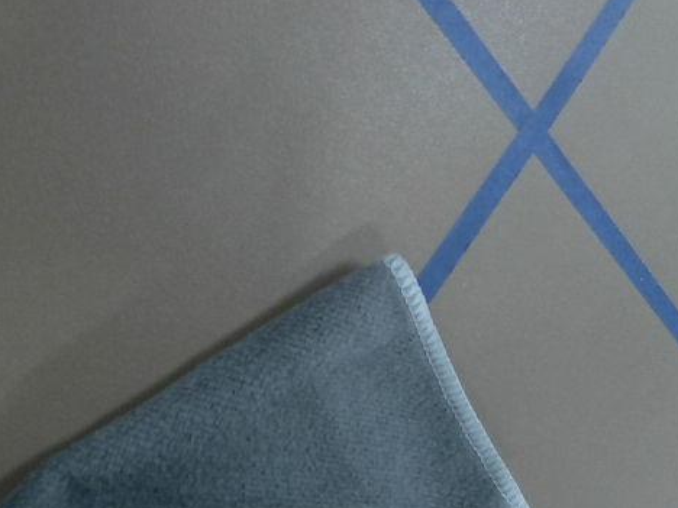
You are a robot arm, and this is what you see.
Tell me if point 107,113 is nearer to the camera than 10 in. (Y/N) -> Y
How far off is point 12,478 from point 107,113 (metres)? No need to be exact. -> 0.09 m
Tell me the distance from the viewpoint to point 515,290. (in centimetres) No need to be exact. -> 24 cm
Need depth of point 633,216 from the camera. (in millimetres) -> 266 mm
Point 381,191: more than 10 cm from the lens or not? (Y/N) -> Y
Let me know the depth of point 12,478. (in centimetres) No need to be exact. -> 17 cm
